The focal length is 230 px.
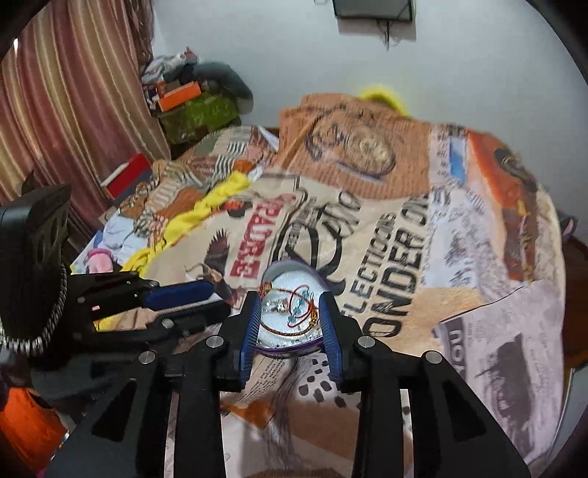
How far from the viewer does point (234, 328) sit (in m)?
0.09

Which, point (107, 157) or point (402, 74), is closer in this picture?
point (402, 74)

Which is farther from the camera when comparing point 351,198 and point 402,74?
point 402,74

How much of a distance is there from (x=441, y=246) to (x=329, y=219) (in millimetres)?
173

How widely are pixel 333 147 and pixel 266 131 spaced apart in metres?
0.51

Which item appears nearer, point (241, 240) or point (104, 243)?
point (241, 240)

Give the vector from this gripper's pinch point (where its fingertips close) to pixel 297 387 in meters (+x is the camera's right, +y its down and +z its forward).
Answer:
(0.008, 0.083, 0.033)

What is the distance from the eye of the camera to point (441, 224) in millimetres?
272

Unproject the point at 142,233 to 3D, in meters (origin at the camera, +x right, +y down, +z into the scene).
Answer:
(-0.469, -0.031, 0.635)

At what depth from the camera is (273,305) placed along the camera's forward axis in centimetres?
22.7

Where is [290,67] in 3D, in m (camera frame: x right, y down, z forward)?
(0.028, -1.094, 1.104)

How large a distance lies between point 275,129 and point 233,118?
34.40 inches

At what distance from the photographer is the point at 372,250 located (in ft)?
0.86

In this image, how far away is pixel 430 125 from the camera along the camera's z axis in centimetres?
54.0

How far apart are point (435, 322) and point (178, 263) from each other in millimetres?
335

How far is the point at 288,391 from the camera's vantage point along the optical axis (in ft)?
0.53

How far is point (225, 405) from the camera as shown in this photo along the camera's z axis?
0.555 feet

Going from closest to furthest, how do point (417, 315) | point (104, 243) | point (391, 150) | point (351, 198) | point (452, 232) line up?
point (417, 315) < point (452, 232) < point (351, 198) < point (391, 150) < point (104, 243)

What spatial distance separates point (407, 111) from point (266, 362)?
4.455 feet

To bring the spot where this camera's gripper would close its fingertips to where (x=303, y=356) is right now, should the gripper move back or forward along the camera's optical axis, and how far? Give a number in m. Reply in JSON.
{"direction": "forward", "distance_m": 0.080}

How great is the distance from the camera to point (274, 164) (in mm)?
482

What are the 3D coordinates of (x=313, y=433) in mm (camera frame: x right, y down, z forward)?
(21, 147, 128)

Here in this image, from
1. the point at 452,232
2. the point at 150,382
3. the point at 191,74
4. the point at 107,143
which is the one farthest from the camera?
the point at 107,143

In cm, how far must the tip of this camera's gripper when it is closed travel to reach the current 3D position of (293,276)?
11.6

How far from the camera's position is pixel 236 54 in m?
1.15

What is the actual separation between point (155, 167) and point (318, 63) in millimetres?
1064

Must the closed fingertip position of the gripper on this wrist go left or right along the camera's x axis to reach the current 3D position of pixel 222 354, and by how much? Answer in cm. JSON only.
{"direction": "left", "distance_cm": 2.5}
